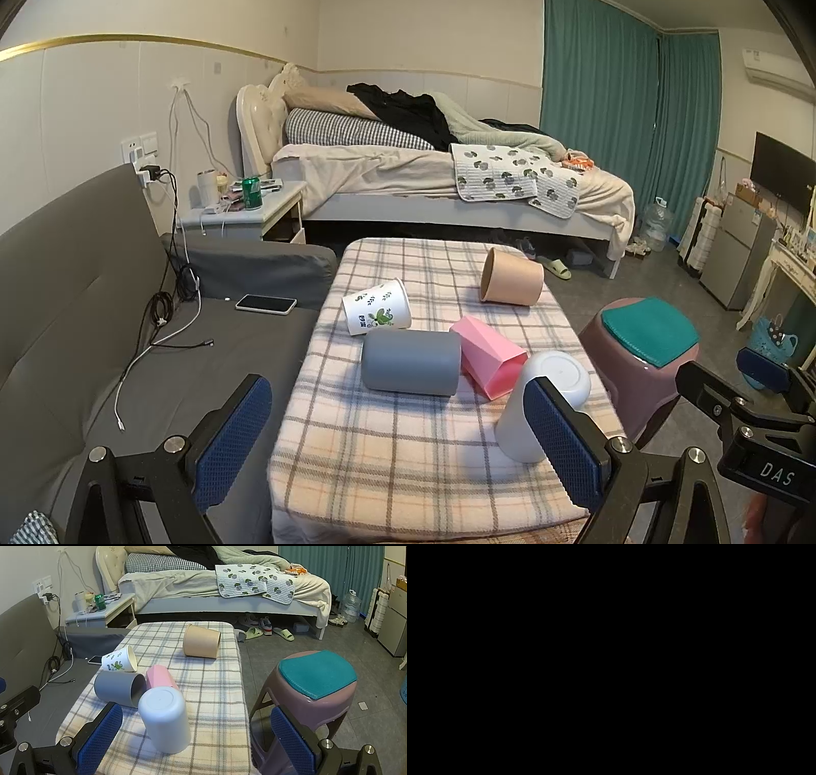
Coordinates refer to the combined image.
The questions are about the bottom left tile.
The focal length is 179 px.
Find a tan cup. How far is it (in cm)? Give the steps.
Pixel: (202, 641)
Edges: (182, 639), (219, 645)
Apparent size = sqrt((219 - 182)^2 + (645 - 639)^2) = 37 px
Physical size: about 9.1 cm
Depth = focal length * physical size / apparent size = 179 * 9.1 / 37 = 44.0 cm
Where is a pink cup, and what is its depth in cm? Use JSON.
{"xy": [159, 677], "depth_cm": 33.9}
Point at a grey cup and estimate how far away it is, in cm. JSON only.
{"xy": [119, 688], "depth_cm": 31.1}
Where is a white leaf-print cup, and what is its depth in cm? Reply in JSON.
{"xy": [119, 659], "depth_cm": 40.5}
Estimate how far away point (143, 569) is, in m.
1.47
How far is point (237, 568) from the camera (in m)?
1.35
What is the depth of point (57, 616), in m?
0.92
